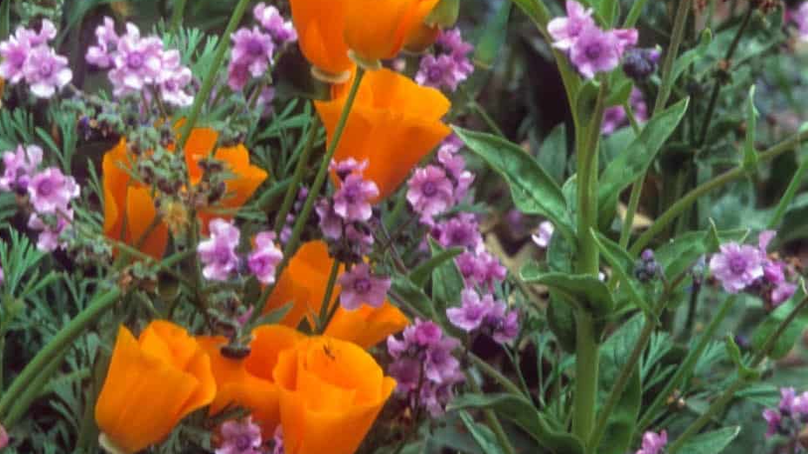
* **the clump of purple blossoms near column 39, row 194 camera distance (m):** 0.754
